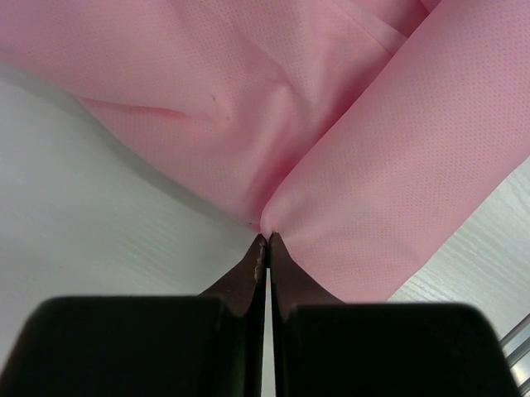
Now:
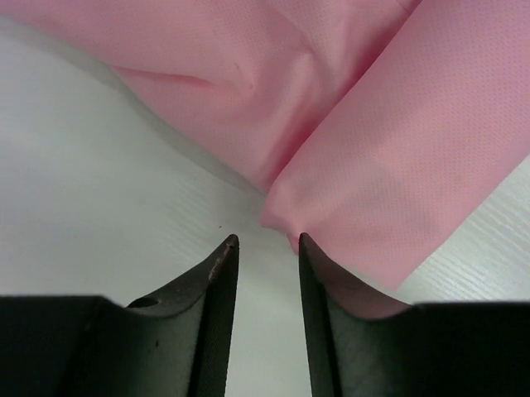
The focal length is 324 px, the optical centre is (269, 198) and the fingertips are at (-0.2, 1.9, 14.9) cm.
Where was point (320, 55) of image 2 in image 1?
[298, 88]
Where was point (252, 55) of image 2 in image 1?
[229, 87]
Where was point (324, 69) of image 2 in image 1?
[303, 102]
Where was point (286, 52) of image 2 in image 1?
[264, 84]
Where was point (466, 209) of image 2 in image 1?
[440, 240]
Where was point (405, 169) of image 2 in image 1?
[388, 203]
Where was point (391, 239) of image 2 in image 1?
[370, 266]
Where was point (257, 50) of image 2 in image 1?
[234, 81]
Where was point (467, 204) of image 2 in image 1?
[441, 235]
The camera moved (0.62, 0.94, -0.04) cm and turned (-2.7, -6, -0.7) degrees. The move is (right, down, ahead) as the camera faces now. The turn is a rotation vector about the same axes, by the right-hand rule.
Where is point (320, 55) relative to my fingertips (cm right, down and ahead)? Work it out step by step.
Match in image 1: (298, 88)
Lens distortion: small
With the camera's turn undone = (298, 88) rotated by (2.7, 6, 0.7) degrees = (335, 69)
Disparity in x = 335 - 320 = 15 px
Pixels from centre = 335 - 269 = 66 px
Depth = (focal length * move right - pixels from centre * move ahead) / disparity = (324 * 0.62 - 66 * (-0.04)) / 15 = (200.88 - (-2.64)) / 15 = 203.52 / 15 = 13.6 cm
Right of the camera = (x - centre x) * depth / focal length = (320 - 269) * 13.6 / 324 = 2.1 cm
Down from the camera = (y - centre y) * depth / focal length = (55 - 198) * 13.6 / 324 = -6.0 cm
From the fingertips = (right, down, depth) - fingertips = (2.1, -6.0, 13.6) - (-0.2, 1.9, 14.9) = (2.3, -7.9, -1.3) cm
Between the fingers? no
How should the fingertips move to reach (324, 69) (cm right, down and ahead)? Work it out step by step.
Match in image 1: (303, 102)
Lens distortion: small
With the camera's turn undone = (303, 102) rotated by (2.7, 6, 0.7) degrees = (340, 84)
Disparity in x = 340 - 324 = 16 px
Pixels from centre = 340 - 269 = 71 px
Depth = (focal length * move right - pixels from centre * move ahead) / disparity = (324 * 0.62 - 71 * (-0.04)) / 16 = (200.88 - (-2.84)) / 16 = 203.72 / 16 = 12.7 cm
Right of the camera = (x - centre x) * depth / focal length = (324 - 269) * 12.7 / 324 = 2.2 cm
Down from the camera = (y - centre y) * depth / focal length = (69 - 198) * 12.7 / 324 = -5.1 cm
From the fingertips = (right, down, depth) - fingertips = (2.2, -5.1, 12.7) - (-0.2, 1.9, 14.9) = (2.4, -7.0, -2.2) cm
Between the fingers? no
